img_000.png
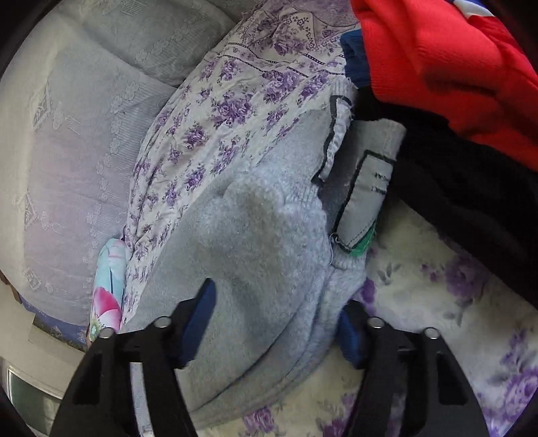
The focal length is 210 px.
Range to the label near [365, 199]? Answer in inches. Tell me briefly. I'd say 3.0 in.
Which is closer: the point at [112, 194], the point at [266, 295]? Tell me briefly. The point at [266, 295] is closer.
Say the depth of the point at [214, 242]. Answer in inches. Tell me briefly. The point at [214, 242] sits about 4.6 in away.
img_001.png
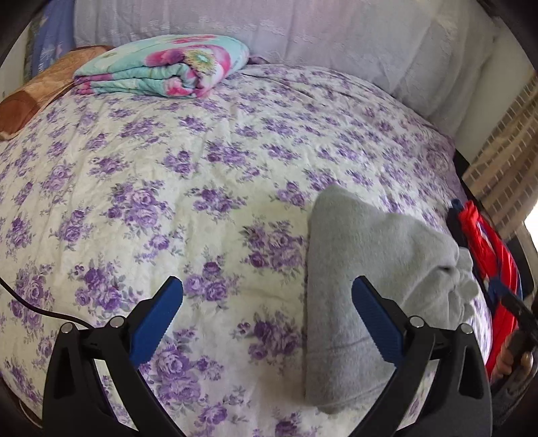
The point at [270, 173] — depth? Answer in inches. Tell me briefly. The depth is 11.7 in.
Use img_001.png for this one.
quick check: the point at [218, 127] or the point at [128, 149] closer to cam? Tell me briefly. the point at [128, 149]
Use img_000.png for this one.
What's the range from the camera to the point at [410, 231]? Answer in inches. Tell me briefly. Its depth is about 3.4 in.
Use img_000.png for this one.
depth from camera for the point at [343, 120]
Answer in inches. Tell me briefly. Approximately 3.0 in.
